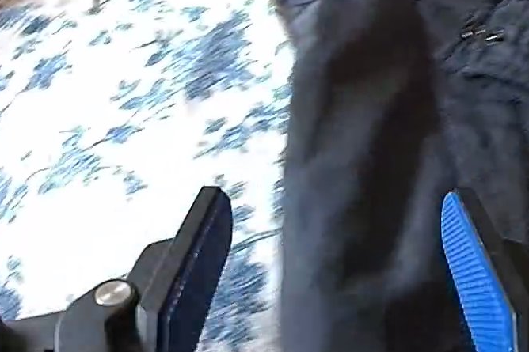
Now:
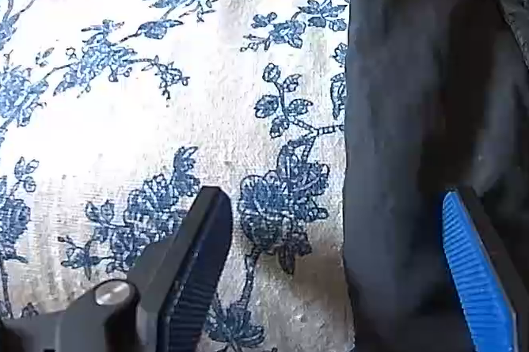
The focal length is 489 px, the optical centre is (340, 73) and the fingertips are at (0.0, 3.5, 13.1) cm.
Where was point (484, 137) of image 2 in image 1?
[404, 242]
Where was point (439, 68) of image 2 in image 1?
[362, 183]
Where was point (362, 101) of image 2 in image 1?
[293, 213]
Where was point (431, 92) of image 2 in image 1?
[354, 207]
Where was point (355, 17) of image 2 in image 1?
[291, 130]
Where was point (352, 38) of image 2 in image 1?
[288, 152]
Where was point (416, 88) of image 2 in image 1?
[340, 204]
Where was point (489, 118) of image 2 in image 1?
[410, 221]
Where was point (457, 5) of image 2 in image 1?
[387, 112]
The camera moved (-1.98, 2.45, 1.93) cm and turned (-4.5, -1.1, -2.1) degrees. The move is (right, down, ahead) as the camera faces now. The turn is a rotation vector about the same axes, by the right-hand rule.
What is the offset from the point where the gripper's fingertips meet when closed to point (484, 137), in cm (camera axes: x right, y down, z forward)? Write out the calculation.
Same point in image 1: (404, 242)
Lens distortion: small
With the camera's turn undone = (404, 242) rotated by (4.5, 1.1, 2.1) degrees = (407, 203)
Parallax in x = 407 - 484 = -77 px
Pixels from centre = 407 - 340 = 67 px
Depth = (focal length × move right - pixels from centre × move ahead) / parallax = (489 × (-1.98) - 67 × 1.93) / (-77) = (-968.22 - 129.31) / (-77) = -1097.53 / (-77) = 14.3 cm
Right of the camera ≈ 4.4 cm
Down from the camera ≈ 1.9 cm
Offset = (right, down, depth) - fingertips = (4.4, 1.9, 14.3) - (0.0, 3.5, 13.1) = (4.4, -1.6, 1.2) cm
Is that point where the fingertips would close? no
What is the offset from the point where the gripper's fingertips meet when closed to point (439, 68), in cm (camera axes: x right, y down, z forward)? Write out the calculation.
Same point in image 1: (362, 183)
Lens distortion: small
With the camera's turn undone = (362, 183) rotated by (4.5, 1.1, 2.1) degrees = (368, 144)
Parallax in y = 144 - 68 = 76 px
Pixels from centre = 144 - 73 = 71 px
Depth = (focal length × move down - pixels from centre × move ahead) / parallax = (489 × 2.45 - 71 × 1.93) / 76 = (1198.05 - 137.03) / 76 = 1061.02 / 76 = 14.0 cm
Right of the camera = (x - centre x) × depth / focal length = (439 - 340) × 14.0 / 489 = 2.8 cm
Down from the camera = (y - centre y) × depth / focal length = (68 - 73) × 14.0 / 489 = -0.1 cm
Offset = (right, down, depth) - fingertips = (2.8, -0.1, 14.0) - (0.0, 3.5, 13.1) = (2.8, -3.6, 0.9) cm
Is that point where the fingertips would close? no
